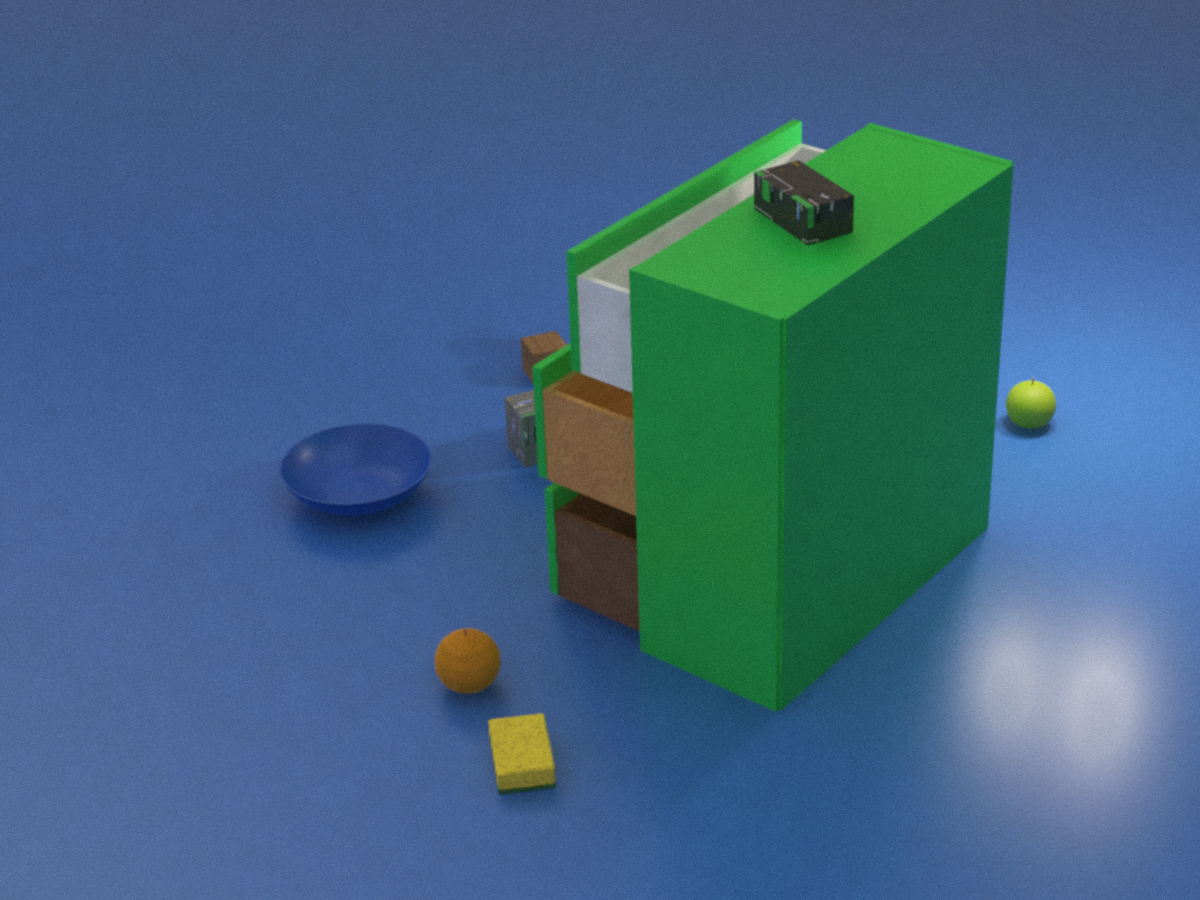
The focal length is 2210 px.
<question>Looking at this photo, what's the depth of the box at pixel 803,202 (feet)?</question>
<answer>7.5 feet</answer>
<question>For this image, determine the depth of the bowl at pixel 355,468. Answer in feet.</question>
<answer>9.4 feet</answer>
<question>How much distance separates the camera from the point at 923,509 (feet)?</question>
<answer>8.4 feet</answer>
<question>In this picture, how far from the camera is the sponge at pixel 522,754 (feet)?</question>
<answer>7.6 feet</answer>
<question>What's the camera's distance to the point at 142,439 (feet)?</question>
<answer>9.7 feet</answer>
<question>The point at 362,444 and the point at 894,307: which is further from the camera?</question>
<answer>the point at 362,444</answer>
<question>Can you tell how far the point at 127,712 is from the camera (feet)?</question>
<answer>8.1 feet</answer>
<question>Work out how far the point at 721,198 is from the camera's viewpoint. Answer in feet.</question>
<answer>8.2 feet</answer>
